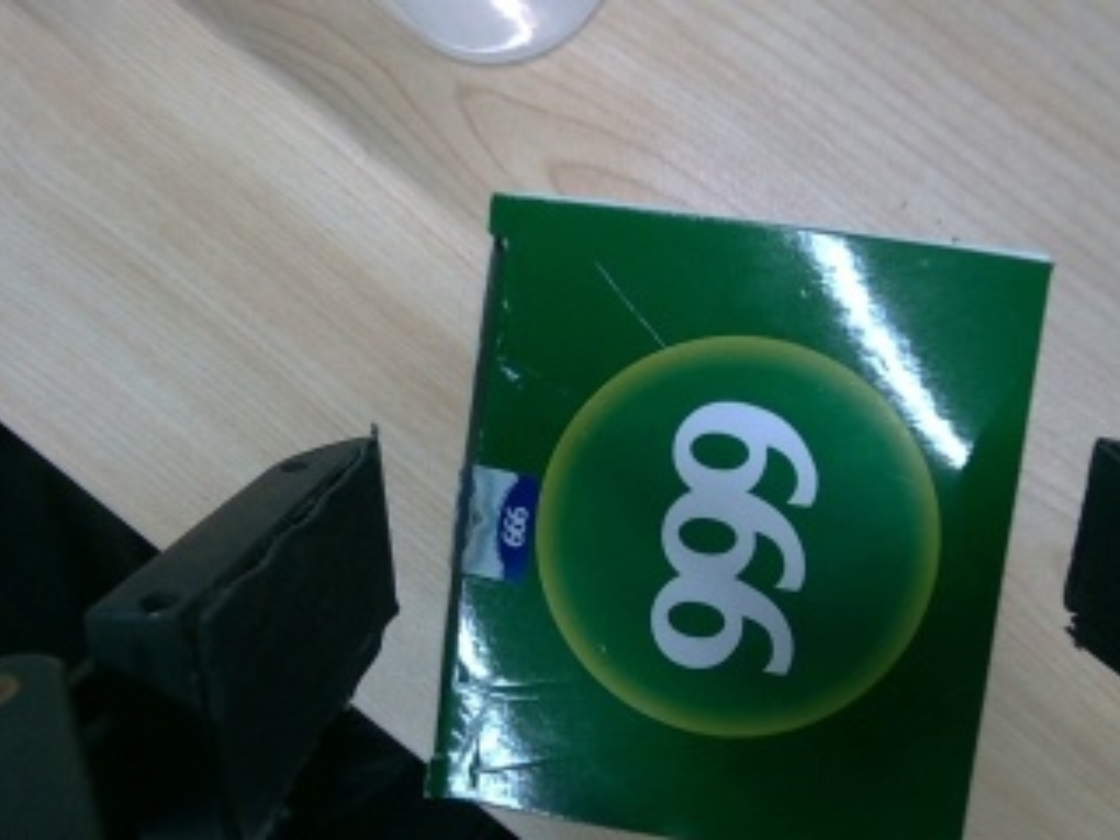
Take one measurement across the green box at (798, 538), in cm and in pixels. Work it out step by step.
Actual size ≈ 7.2 cm
Endpoints: (464, 500), (1003, 562)
Size in the image = √((1003 - 464)² + (562 - 500)²) = 543 px
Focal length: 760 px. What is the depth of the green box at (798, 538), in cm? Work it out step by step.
Depth = focal length × actual size / size in the image = 760 × 7.2 / 543 = 10.1 cm
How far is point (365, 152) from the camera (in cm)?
18.1
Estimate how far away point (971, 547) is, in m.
0.10
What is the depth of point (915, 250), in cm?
9.9
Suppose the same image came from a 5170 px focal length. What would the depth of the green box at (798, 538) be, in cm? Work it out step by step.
Depth = focal length × actual size / size in the image = 5170 × 7.2 / 543 = 68.6 cm
